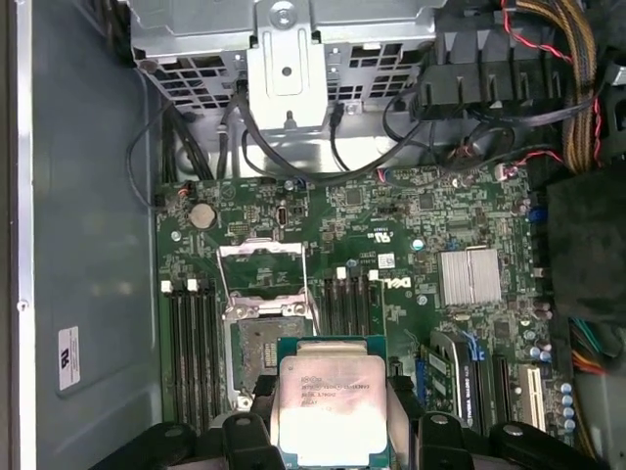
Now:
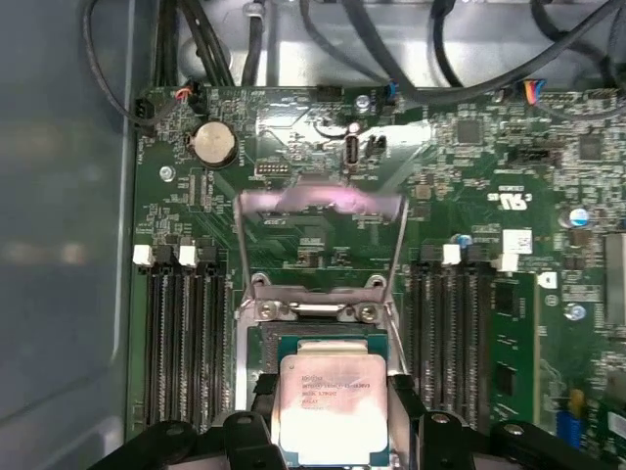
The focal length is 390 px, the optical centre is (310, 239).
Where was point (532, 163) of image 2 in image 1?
[392, 213]
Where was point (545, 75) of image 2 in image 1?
[398, 160]
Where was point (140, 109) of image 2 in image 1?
[157, 202]
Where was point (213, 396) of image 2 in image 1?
[213, 366]
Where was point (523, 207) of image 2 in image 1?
[388, 240]
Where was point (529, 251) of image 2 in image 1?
[393, 266]
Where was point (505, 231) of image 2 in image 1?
[378, 255]
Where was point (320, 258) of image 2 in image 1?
[270, 280]
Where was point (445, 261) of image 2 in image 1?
[338, 277]
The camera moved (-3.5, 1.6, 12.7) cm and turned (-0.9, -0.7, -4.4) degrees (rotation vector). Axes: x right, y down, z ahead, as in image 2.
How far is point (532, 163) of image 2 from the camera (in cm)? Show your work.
In image 1: (392, 213)
Lens distortion: small
Corrected for the turn = (392, 213) rotated by (0.9, 0.7, 4.4) degrees = (399, 213)
Parallax in x = 399 - 532 = -133 px
Pixels from centre = 399 - 310 = 89 px
Depth = (focal length * move right - pixels from centre * move ahead) / parallax = (390 * (-3.5) - 89 * 12.7) / (-133) = (-1365 - 1130.3) / (-133) = -2495.3 / (-133) = 18.8 cm
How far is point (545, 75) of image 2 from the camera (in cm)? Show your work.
In image 1: (398, 160)
Lens distortion: small
Corrected for the turn = (398, 160) rotated by (0.9, 0.7, 4.4) degrees = (409, 161)
Parallax in x = 409 - 545 = -136 px
Pixels from centre = 409 - 310 = 99 px
Depth = (focal length * move right - pixels from centre * move ahead) / parallax = (390 * (-3.5) - 99 * 12.7) / (-136) = (-1365 - 1257.3) / (-136) = -2622.3 / (-136) = 19.3 cm
